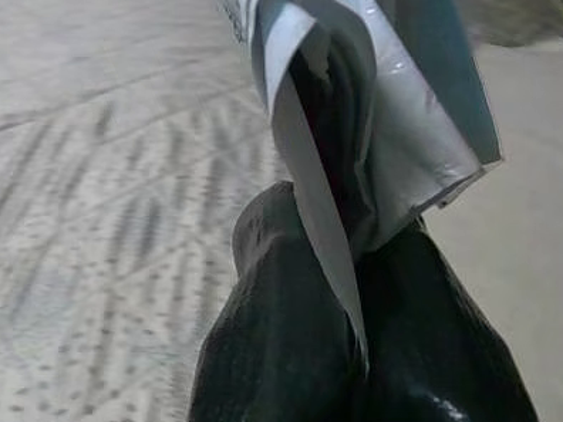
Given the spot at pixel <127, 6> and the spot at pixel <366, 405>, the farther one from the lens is the spot at pixel <127, 6>.
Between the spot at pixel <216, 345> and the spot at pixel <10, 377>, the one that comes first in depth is the spot at pixel <216, 345>.
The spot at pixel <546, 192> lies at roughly 0.42 m from the camera.
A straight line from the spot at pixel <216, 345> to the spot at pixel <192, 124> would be 0.66 m long.
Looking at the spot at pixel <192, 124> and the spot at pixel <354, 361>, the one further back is the spot at pixel <192, 124>.
